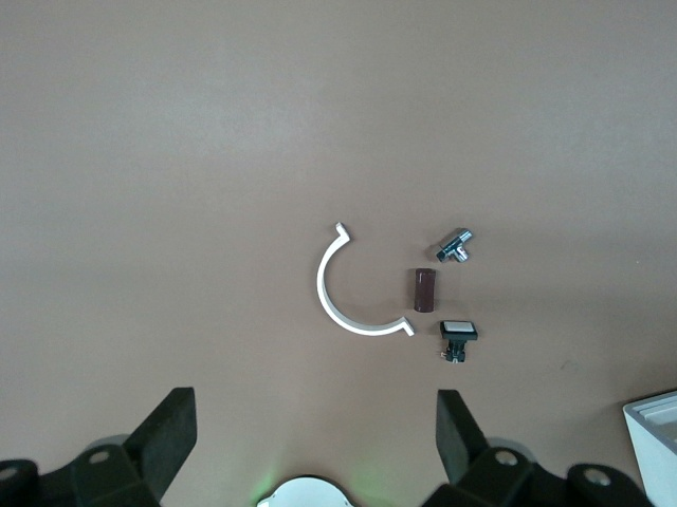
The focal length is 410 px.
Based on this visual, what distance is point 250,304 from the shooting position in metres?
0.640

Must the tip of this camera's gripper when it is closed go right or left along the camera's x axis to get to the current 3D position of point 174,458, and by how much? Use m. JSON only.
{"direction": "left", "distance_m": 0.045}

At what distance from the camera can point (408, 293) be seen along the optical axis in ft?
2.037

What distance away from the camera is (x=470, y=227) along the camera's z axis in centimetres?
59.5

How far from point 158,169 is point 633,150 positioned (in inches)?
26.60

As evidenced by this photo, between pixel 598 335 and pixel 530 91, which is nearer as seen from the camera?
pixel 530 91

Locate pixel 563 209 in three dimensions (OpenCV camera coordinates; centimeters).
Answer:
(31.6, -6.9, 58.2)

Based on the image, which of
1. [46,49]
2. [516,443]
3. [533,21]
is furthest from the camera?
[516,443]

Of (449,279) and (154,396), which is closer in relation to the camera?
(449,279)

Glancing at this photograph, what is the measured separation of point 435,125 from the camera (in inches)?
22.39

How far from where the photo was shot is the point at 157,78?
578 mm

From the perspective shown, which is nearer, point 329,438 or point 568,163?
point 568,163

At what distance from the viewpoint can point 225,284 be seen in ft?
2.086

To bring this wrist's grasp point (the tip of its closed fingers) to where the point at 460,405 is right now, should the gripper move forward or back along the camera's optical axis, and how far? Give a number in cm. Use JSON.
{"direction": "back", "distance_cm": 2.9}

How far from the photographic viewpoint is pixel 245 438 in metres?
0.691

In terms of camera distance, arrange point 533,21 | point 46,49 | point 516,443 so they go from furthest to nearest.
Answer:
point 516,443 > point 46,49 > point 533,21

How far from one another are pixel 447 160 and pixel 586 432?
49.0cm

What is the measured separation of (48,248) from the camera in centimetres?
64.2

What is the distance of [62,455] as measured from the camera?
72.0 cm

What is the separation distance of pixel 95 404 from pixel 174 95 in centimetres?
52.8

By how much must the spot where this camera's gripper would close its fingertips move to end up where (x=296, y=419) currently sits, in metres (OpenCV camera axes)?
(-0.064, 0.206, 0.513)

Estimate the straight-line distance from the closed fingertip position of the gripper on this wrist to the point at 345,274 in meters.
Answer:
0.458

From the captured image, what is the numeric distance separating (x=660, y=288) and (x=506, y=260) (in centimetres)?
23.1

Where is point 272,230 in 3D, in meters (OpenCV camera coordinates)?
(-0.104, -0.041, 0.614)

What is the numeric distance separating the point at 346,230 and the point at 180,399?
1.571 feet

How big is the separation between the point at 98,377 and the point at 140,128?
41.7 cm

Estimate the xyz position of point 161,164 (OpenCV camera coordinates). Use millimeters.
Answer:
(-267, -139, 603)
